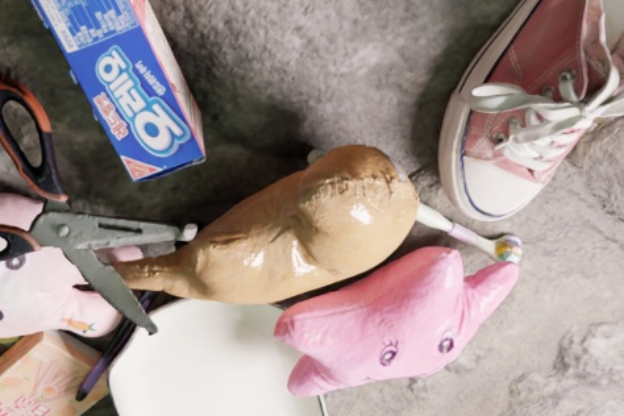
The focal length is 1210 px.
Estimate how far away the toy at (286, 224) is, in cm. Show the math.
Endpoints: (131, 288), (387, 157)
Actual span ≈ 20.1 cm
Span in pixels = √((387 - 131)² + (288 - 157)²) = 288 px
Depth = focal length × actual span / span in pixels = 1210 × 20.1 / 288 = 84.4 cm
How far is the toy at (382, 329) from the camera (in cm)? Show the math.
Endpoints: (289, 377), (519, 274)
Actual span ≈ 18.6 cm
Span in pixels = √((519 - 289)² + (377 - 274)²) = 252 px
Depth = focal length × actual span / span in pixels = 1210 × 18.6 / 252 = 89.3 cm
